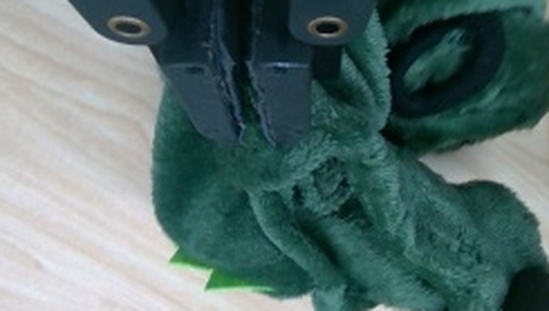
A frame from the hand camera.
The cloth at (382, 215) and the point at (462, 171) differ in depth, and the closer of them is the cloth at (382, 215).
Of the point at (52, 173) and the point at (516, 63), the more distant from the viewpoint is the point at (52, 173).
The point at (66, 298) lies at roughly 29 cm from the camera.
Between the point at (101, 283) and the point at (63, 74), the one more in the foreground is the point at (63, 74).
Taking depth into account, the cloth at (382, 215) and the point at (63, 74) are 14 cm apart.
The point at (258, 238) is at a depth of 15 cm.
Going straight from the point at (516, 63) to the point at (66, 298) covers 26 cm.
